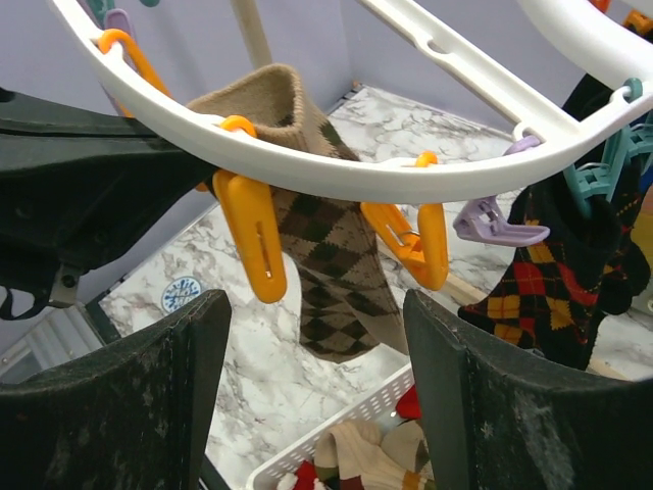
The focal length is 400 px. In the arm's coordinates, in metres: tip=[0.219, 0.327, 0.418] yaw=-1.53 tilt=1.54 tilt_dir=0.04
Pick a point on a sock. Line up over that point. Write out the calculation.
Sock: at (341, 288)
Spot straight below the gripper: (384, 468)
Error right in the image ≈ 0.002 m
Error up in the image ≈ 0.042 m
Image right, in the arm's axes = (cos(yaw), sin(yaw)) = (cos(-1.53), sin(-1.53)) = (0.041, -0.999)
Image up, in the arm's axes = (-sin(yaw), cos(yaw)) = (0.999, 0.041)
Move = error right × image right + error up × image up = 0.002 × (0.041, -0.999) + 0.042 × (0.999, 0.041) = (0.042, 0.000) m
New position = tip + move = (0.219, 0.327) + (0.042, 0.000) = (0.261, 0.327) m
Distance to move = √(0.042² + 0.000²) = 0.042 m
Lined up before the move (within 0.02 m)? 0.042 ≥ 0.02, so no
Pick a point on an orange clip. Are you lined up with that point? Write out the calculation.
Orange clip: at (246, 198)
Spot straight below the gripper: (384, 468)
Error right in the image ≈ -0.019 m
Error up in the image ≈ 0.027 m
Image right, in the arm's axes = (cos(yaw), sin(yaw)) = (cos(-1.53), sin(-1.53)) = (0.041, -0.999)
Image up, in the arm's axes = (-sin(yaw), cos(yaw)) = (0.999, 0.041)
Move = error right × image right + error up × image up = -0.019 × (0.041, -0.999) + 0.027 × (0.999, 0.041) = (0.026, 0.020) m
New position = tip + move = (0.219, 0.327) + (0.026, 0.020) = (0.245, 0.347) m
Distance to move = √(0.026² + 0.020²) = 0.033 m
Lined up (within 0.02 m)? 0.033 ≥ 0.02, so no
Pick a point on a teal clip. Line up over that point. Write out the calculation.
Teal clip: at (593, 179)
Spot straight below the gripper: (384, 468)
Error right in the image ≈ 0.145 m
Error up in the image ≈ 0.084 m
Image right, in the arm's axes = (cos(yaw), sin(yaw)) = (cos(-1.53), sin(-1.53)) = (0.041, -0.999)
Image up, in the arm's axes = (-sin(yaw), cos(yaw)) = (0.999, 0.041)
Move = error right × image right + error up × image up = 0.145 × (0.041, -0.999) + 0.084 × (0.999, 0.041) = (0.090, -0.141) m
New position = tip + move = (0.219, 0.327) + (0.090, -0.141) = (0.309, 0.186) m
Distance to move = √(0.090² + (-0.141)²) = 0.167 m
Lined up before the move (within 0.02 m)? 0.167 ≥ 0.02, so no
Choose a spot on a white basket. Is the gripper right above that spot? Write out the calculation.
White basket: at (380, 400)
Spot straight below the gripper: (384, 468)
Error right in the image ≈ 0.002 m
Error up in the image ≈ 0.068 m
Image right, in the arm's axes = (cos(yaw), sin(yaw)) = (cos(-1.53), sin(-1.53)) = (0.041, -0.999)
Image up, in the arm's axes = (-sin(yaw), cos(yaw)) = (0.999, 0.041)
Move = error right × image right + error up × image up = 0.002 × (0.041, -0.999) + 0.068 × (0.999, 0.041) = (0.068, 0.001) m
New position = tip + move = (0.219, 0.327) + (0.068, 0.001) = (0.287, 0.328) m
Distance to move = √(0.068² + 0.001²) = 0.068 m
Lined up (within 0.02 m)? 0.068 ≥ 0.02, so no
